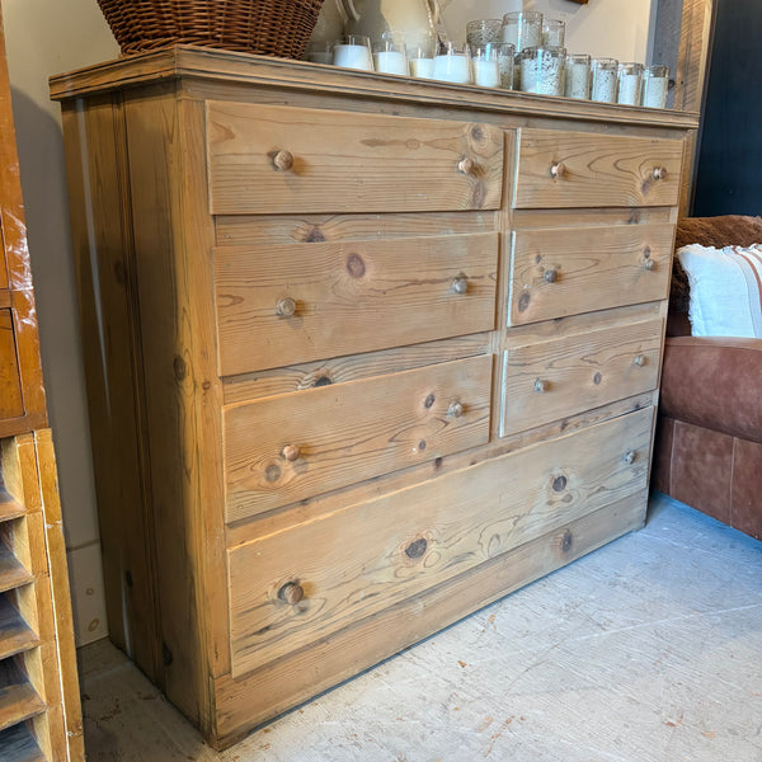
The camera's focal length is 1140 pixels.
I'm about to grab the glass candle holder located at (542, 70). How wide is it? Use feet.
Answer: Something like 0.3 feet.
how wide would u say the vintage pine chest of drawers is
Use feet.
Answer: Somewhere near 4.1 feet.
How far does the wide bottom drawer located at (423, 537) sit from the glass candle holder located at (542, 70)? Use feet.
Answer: 3.2 feet or so.
